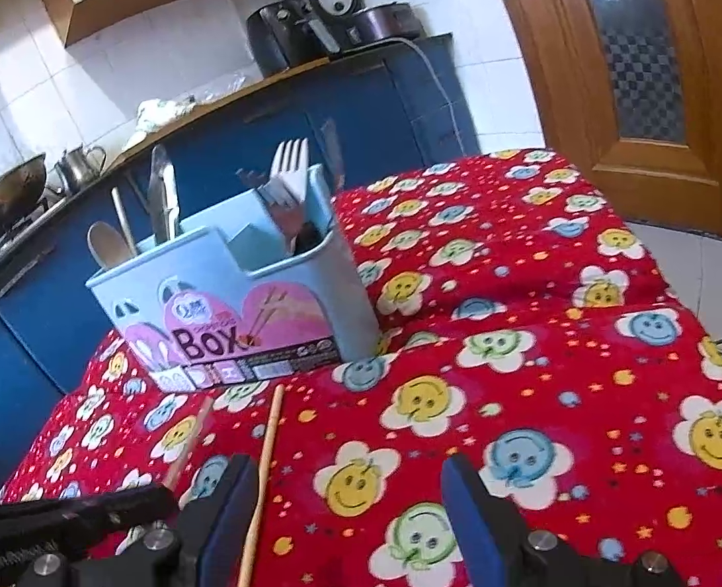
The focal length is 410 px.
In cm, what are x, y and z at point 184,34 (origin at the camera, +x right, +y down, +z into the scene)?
(-60.5, -96.4, 114.5)

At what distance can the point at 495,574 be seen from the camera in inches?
2.49

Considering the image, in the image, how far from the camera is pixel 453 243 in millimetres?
313

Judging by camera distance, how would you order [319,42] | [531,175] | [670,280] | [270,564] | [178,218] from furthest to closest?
[319,42], [670,280], [531,175], [178,218], [270,564]

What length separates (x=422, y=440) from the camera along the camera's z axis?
17.2cm

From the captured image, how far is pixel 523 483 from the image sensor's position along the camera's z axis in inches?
5.34

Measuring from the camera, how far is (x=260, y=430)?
211 millimetres

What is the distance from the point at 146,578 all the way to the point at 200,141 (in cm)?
90.2

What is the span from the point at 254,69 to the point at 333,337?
1493 millimetres

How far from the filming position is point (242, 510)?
0.092 m

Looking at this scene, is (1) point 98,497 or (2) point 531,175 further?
(2) point 531,175

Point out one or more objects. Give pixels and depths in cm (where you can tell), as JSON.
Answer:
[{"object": "box", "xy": [227, 308], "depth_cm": 23.7}, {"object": "held chopstick", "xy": [194, 435], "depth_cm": 22.9}, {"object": "wooden door", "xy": [630, 31]}, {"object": "loose chopstick", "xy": [254, 534]}]

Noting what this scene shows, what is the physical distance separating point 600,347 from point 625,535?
9.7 cm

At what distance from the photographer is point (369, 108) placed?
3.695 feet

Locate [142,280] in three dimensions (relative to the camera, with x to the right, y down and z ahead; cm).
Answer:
(-14.1, -1.3, 23.8)

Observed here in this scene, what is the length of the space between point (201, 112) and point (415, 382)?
800 millimetres

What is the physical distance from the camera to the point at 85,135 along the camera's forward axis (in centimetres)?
99.7

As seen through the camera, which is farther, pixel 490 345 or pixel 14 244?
pixel 14 244
